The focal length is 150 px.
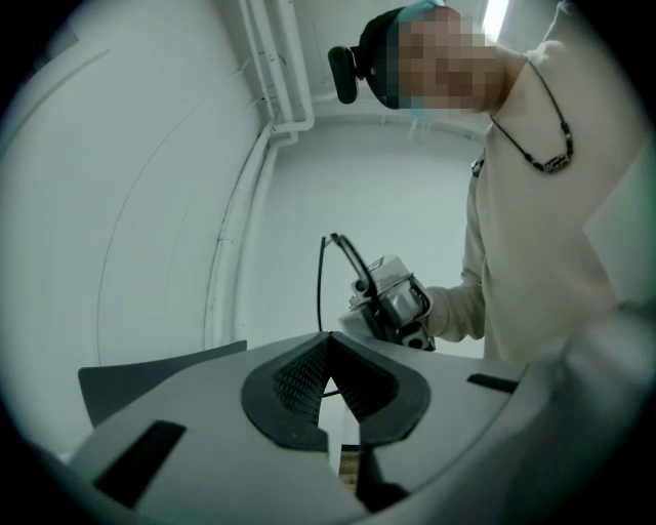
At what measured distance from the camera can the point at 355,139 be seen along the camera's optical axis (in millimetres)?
1468

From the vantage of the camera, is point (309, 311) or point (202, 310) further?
point (309, 311)

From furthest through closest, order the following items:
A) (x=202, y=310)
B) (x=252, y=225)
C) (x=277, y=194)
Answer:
(x=277, y=194) > (x=252, y=225) > (x=202, y=310)

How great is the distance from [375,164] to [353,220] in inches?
27.55

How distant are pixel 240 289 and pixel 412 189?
157.0 centimetres

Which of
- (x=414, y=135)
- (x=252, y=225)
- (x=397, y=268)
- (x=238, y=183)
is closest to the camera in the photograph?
(x=397, y=268)

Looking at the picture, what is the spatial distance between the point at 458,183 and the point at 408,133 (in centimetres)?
89.6

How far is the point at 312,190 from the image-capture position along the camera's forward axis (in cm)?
125.1

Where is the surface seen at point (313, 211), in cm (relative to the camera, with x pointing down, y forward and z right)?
(-35.9, 117.6, -12.6)

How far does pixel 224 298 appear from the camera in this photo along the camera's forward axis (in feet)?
2.333

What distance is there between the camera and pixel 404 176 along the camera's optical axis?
1248 millimetres

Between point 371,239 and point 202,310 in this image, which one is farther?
point 371,239

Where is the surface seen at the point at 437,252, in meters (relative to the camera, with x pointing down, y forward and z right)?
(-0.034, 1.004, 0.798)

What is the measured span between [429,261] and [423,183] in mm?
770

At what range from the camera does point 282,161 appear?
55.68 inches

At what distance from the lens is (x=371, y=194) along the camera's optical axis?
120.1 centimetres

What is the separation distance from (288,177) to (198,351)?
145.7cm

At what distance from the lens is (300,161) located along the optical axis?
1.393 meters

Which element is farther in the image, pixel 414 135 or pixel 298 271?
pixel 414 135

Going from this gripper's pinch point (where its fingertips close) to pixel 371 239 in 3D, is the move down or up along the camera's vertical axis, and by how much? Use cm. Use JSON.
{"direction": "up", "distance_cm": 18.2}

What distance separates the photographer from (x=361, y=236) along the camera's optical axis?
108.7cm

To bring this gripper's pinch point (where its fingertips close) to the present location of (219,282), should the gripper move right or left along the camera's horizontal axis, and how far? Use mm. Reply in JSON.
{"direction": "left", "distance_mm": 577}

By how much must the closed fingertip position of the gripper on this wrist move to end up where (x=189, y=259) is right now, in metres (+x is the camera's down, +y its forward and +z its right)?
(-0.041, 0.476, -0.676)

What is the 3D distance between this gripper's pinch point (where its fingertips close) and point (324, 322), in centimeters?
87.7

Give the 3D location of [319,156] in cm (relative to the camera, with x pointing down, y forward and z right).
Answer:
(-102.7, 140.0, -10.1)

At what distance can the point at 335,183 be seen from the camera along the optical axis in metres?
1.262

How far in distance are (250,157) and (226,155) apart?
276 mm
